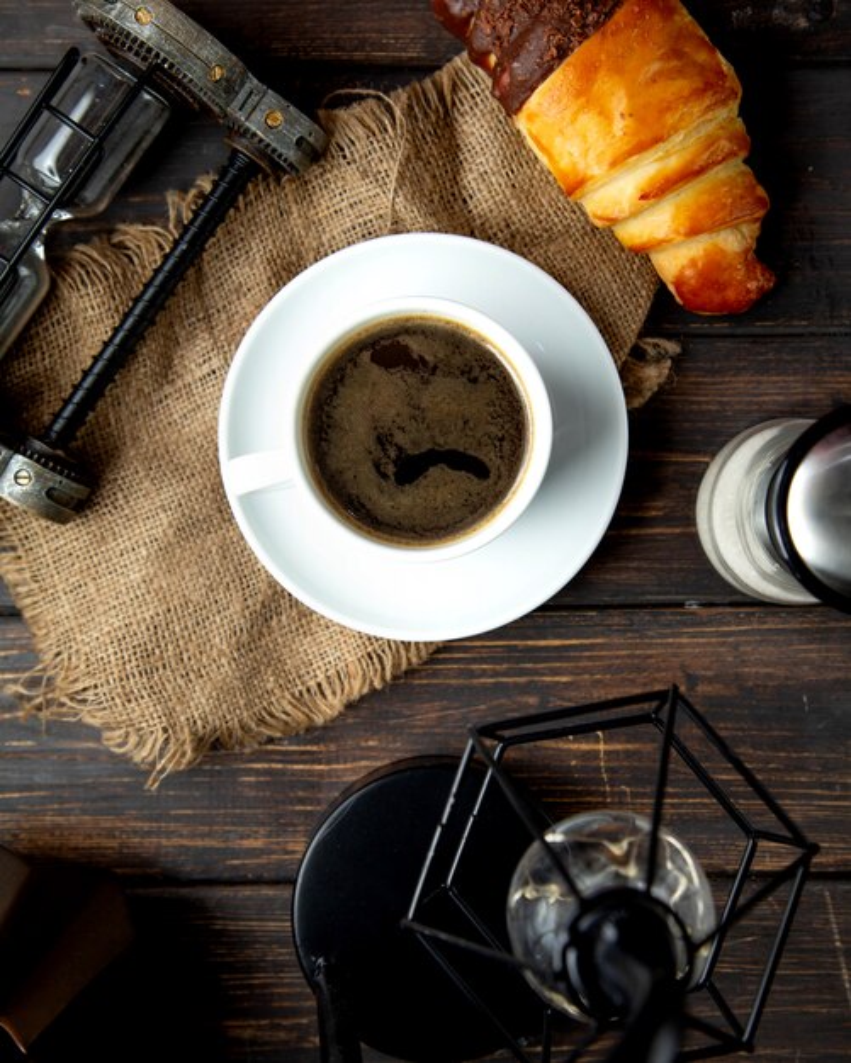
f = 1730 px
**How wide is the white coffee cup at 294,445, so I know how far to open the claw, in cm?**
8.9 centimeters.

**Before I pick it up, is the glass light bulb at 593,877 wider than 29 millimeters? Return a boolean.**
True

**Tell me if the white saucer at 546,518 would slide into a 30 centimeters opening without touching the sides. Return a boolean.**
True

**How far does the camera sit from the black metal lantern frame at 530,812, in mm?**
631 millimeters.

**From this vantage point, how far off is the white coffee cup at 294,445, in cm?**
58.3 centimeters.

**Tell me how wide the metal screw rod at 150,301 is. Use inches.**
0.3 inches.

